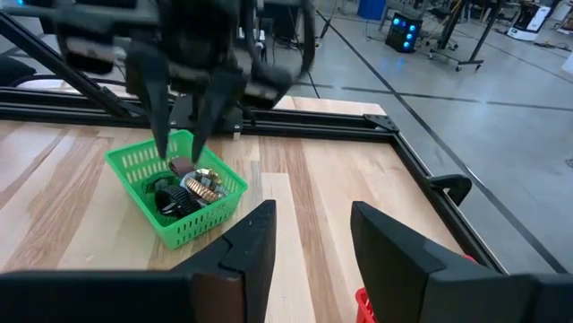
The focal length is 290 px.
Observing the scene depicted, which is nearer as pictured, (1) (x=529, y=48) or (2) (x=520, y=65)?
(2) (x=520, y=65)

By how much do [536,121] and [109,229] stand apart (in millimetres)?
4162

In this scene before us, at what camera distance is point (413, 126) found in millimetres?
2696

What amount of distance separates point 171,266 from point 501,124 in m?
3.610

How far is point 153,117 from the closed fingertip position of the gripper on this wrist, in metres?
0.170

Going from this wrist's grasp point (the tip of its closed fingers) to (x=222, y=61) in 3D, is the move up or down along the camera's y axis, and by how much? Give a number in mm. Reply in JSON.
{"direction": "up", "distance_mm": 105}

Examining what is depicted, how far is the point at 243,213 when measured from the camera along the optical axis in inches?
15.42

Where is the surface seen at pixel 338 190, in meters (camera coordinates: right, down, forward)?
(0.082, 0.045, 0.459)

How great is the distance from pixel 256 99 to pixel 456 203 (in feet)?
1.284

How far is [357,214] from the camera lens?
0.320 feet

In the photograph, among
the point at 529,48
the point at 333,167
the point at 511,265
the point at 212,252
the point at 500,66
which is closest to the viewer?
the point at 212,252

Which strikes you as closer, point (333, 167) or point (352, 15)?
point (333, 167)

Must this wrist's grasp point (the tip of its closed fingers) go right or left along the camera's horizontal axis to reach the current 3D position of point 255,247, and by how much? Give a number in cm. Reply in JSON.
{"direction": "left", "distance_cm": 1.8}

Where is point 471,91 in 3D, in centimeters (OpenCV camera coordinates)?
(235.0, -89.1, 367.2)

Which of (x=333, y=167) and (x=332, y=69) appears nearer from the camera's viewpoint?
(x=333, y=167)

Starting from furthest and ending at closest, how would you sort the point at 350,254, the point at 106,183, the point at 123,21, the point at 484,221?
the point at 484,221 → the point at 106,183 → the point at 350,254 → the point at 123,21

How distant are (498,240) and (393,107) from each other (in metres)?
1.667

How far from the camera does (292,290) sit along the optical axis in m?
0.317

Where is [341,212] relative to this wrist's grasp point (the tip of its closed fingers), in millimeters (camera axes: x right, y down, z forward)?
(69, 54, 313)

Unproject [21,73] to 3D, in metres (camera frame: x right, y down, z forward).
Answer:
(-0.508, -0.171, 0.555)

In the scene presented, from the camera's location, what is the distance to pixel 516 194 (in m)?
2.066

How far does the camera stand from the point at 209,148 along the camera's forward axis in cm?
49.3

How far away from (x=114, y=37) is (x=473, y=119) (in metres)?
3.490

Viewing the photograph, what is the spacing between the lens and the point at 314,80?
10.567 feet

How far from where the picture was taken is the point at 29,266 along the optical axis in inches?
11.53

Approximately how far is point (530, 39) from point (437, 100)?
4.004m

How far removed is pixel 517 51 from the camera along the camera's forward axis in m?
5.334
